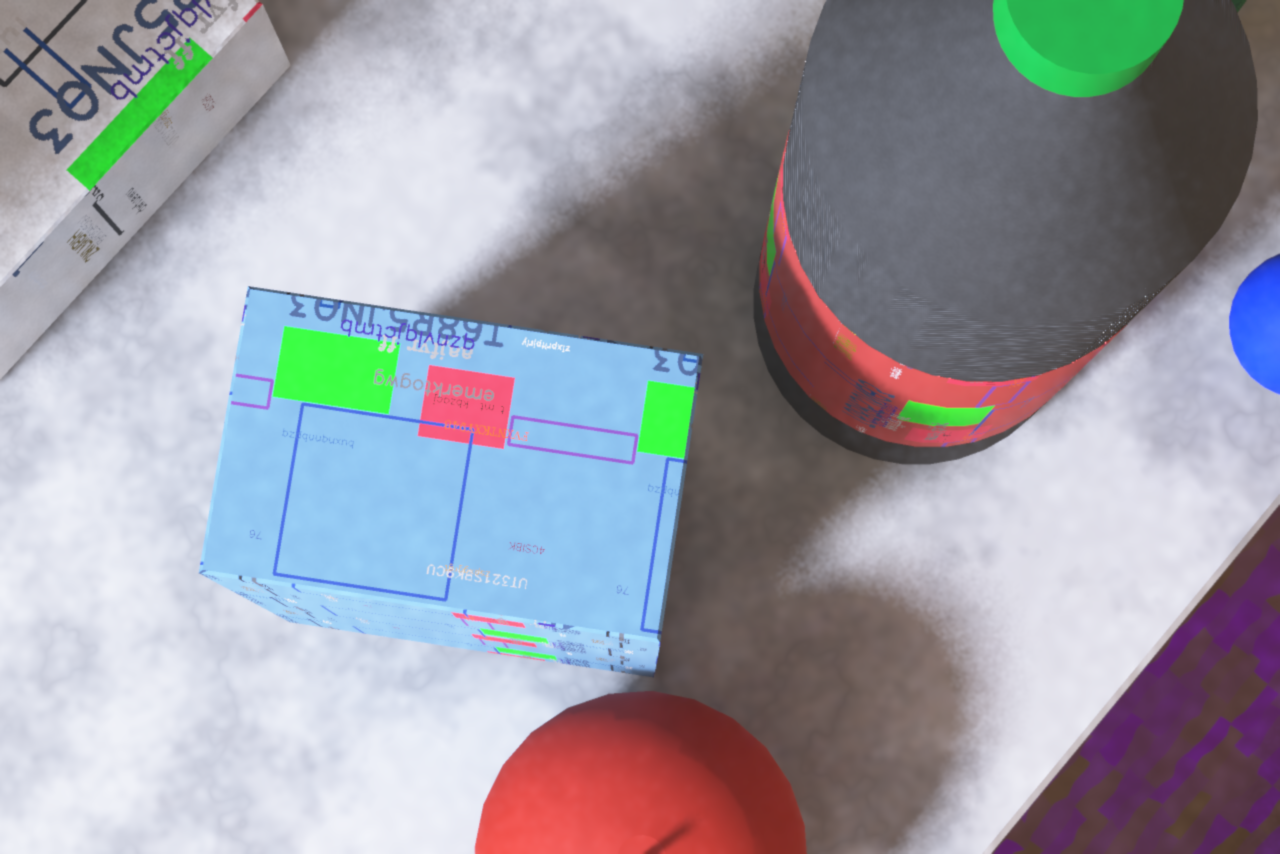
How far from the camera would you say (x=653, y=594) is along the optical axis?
24.26 inches

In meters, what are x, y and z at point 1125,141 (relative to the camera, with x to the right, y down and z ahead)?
(0.086, -0.051, 0.519)

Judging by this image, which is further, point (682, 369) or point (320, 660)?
point (320, 660)

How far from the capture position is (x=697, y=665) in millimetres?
782

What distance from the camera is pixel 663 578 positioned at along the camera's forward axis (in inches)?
24.27

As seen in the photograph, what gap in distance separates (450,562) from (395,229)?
0.656 ft

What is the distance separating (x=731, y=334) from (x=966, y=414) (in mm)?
120

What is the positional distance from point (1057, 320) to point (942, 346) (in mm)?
45

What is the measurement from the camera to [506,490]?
619 millimetres

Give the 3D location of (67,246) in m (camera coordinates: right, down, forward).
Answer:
(-0.148, -0.047, 0.753)

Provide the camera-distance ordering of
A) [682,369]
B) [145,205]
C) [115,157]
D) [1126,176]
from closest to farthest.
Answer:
[1126,176], [682,369], [115,157], [145,205]

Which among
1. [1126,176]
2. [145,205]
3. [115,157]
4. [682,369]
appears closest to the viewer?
[1126,176]

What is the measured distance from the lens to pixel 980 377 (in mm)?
629

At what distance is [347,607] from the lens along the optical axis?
0.663 meters

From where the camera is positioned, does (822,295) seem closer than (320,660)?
Yes

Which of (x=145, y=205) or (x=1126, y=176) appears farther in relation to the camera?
(x=145, y=205)

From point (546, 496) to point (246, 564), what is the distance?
6.5cm

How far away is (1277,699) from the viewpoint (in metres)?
1.625

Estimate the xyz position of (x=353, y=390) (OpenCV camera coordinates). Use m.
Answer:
(-0.061, -0.008, 0.621)

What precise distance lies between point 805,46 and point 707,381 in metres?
0.097

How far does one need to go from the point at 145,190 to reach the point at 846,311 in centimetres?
23.5

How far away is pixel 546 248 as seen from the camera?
2.614ft

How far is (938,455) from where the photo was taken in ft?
2.525
